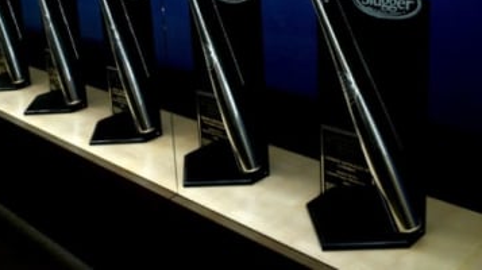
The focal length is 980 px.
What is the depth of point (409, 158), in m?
2.313
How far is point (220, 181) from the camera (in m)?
2.743
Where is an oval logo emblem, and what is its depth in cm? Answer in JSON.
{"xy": [386, 0], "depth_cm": 232.0}
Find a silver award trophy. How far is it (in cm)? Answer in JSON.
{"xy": [374, 145], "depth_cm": 231.6}
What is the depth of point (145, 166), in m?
2.946
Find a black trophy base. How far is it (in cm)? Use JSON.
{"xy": [355, 220], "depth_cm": 240.9}
